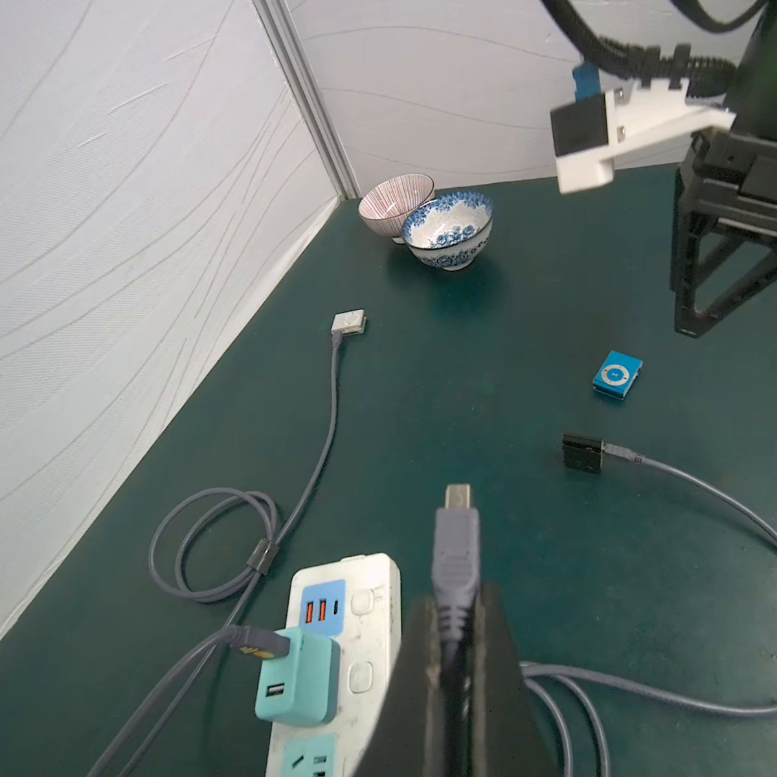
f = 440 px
The real width of the teal charger is roughly 1.8 inches.
The depth of the white power strip is 11.8 inches.
The camera sees the teal charger at a depth of 9.3 inches.
